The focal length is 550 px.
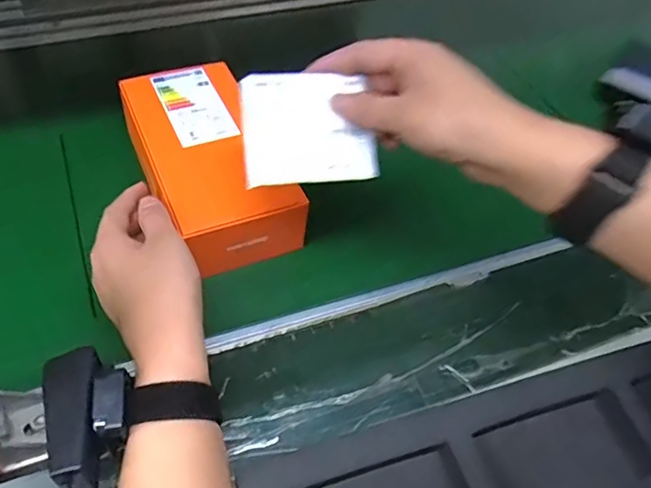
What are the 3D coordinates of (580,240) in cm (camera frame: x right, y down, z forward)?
(14.7, -0.2, 32.8)

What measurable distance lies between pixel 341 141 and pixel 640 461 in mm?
274

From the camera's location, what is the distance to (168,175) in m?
0.403

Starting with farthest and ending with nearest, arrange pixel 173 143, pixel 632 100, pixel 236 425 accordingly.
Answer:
pixel 173 143 → pixel 236 425 → pixel 632 100

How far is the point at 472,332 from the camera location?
414mm

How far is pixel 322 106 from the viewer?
1.214 feet

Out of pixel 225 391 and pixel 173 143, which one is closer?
pixel 225 391

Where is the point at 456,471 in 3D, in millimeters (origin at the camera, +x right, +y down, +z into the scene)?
(74, 129, 315)

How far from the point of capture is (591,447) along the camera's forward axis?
35.4 cm

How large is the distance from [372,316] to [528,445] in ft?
0.422

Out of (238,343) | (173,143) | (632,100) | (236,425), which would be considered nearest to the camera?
(632,100)

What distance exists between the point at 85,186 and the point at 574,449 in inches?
16.39

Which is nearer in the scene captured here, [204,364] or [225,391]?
[204,364]

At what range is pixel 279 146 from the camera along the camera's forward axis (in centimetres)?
35.7

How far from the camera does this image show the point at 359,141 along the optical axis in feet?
1.203

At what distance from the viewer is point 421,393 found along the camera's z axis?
1.230ft

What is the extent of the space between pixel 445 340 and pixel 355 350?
0.068 meters

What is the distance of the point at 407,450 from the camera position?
31.4 centimetres

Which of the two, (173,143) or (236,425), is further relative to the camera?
(173,143)

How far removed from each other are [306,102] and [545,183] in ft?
0.521

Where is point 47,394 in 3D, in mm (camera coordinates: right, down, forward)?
(-148, 80, 280)

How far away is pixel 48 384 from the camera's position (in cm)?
28.4

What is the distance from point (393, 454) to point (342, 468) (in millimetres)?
30
